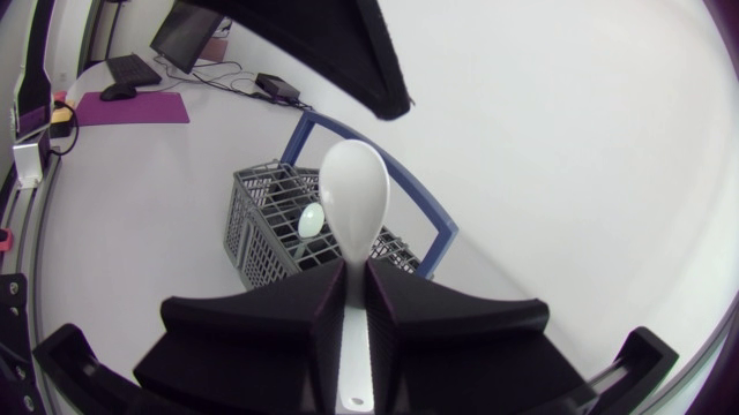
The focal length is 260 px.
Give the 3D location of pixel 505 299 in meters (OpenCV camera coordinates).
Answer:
(0.351, 0.252, 0.525)

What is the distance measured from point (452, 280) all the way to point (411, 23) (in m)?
0.80

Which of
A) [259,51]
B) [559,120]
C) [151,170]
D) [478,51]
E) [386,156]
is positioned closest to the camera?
[386,156]

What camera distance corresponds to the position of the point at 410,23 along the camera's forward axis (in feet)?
2.46

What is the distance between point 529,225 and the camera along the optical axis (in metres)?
0.59

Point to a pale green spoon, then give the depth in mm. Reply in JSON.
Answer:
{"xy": [311, 217], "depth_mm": 245}

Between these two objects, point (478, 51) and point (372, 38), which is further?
point (478, 51)

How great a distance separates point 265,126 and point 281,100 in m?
0.33

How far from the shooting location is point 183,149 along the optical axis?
0.46m

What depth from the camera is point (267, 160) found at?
57.7 centimetres

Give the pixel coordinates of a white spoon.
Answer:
(355, 198)

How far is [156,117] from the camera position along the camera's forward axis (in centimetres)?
49.5

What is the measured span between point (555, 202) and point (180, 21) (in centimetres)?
149.4

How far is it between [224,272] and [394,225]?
0.39 metres

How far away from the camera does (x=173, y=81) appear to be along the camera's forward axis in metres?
0.73

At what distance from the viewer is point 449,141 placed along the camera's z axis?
72.4cm

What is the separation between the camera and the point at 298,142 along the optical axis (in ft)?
1.06

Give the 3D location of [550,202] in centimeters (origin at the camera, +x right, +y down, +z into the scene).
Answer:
(49.3, 2.1, 54.8)

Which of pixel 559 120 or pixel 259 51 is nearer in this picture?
pixel 559 120

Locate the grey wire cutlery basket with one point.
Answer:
(265, 219)
